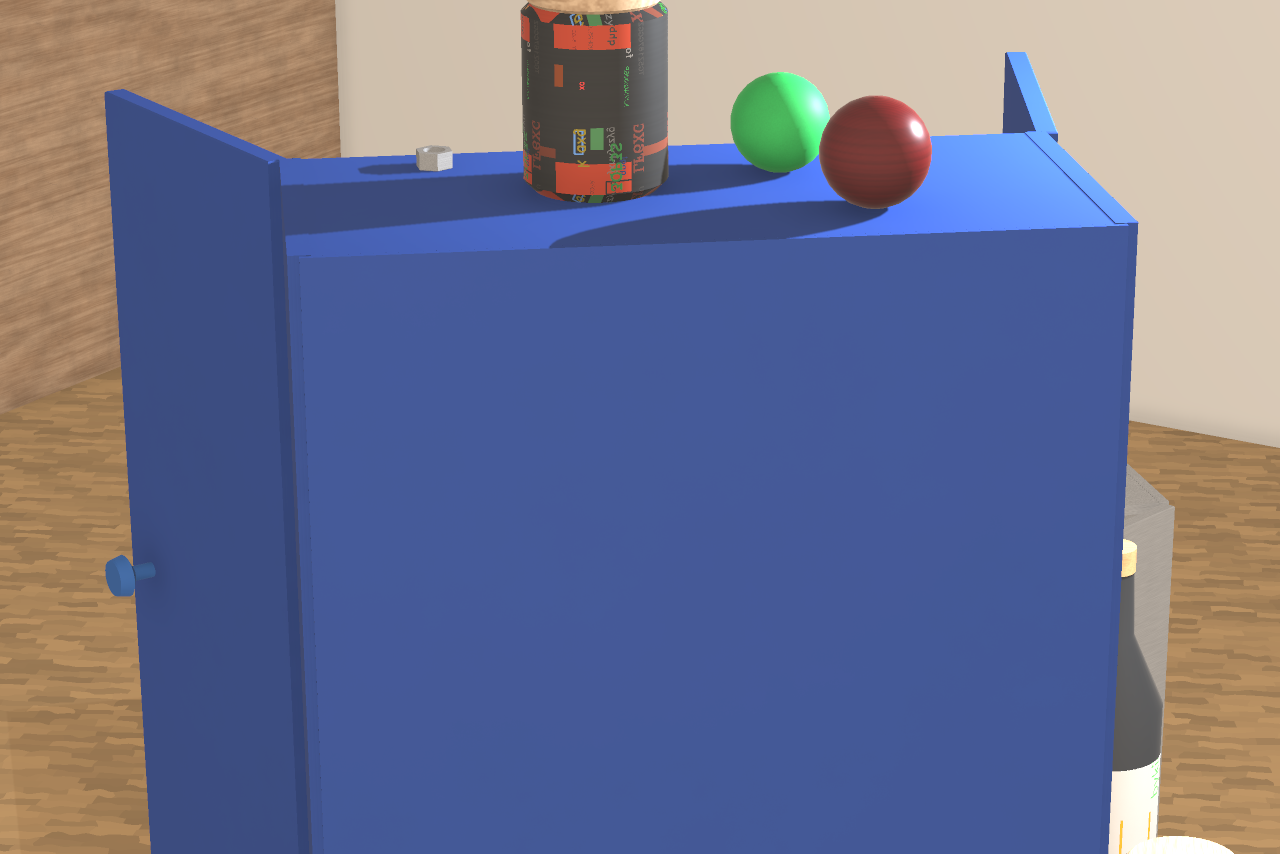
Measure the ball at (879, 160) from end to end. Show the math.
Physical span ≈ 6.1 cm
Edges: (850, 101), (900, 202)
Span in the image = √((900 - 850)² + (202 - 101)²) = 113 px
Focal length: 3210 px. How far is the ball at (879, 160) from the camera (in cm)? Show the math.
Depth = focal length × physical span / span in the image = 3210 × 6.1 / 113 = 173.3 cm
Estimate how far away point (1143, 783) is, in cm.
220.7
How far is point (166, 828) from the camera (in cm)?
217.4
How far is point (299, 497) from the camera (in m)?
1.71
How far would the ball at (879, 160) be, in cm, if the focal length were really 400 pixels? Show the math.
Depth = focal length × physical span / span in the image = 400 × 6.1 / 113 = 21.6 cm
